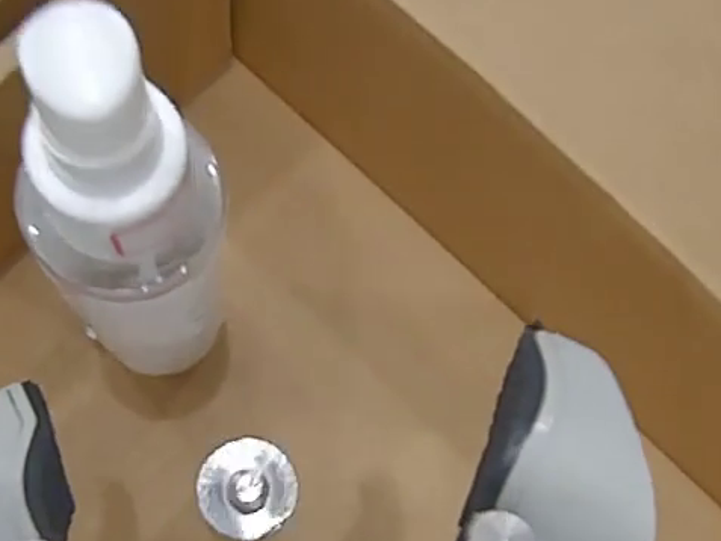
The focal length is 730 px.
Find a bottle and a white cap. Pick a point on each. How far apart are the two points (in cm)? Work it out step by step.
Bottle: at (123, 201), depth: about 11.5 cm
White cap: at (82, 74), depth: about 9.2 cm
Offset across the image: about 1.1 cm
Depth offset = 11.5 - 9.2 = 2.3 cm
Distance = sqrt(offset across the image^2 + depth offset^2) = sqrt(1.1^2 + 2.3^2) = 2.5 cm
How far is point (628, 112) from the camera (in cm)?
18.9
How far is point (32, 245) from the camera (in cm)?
13.4
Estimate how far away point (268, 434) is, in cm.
22.6
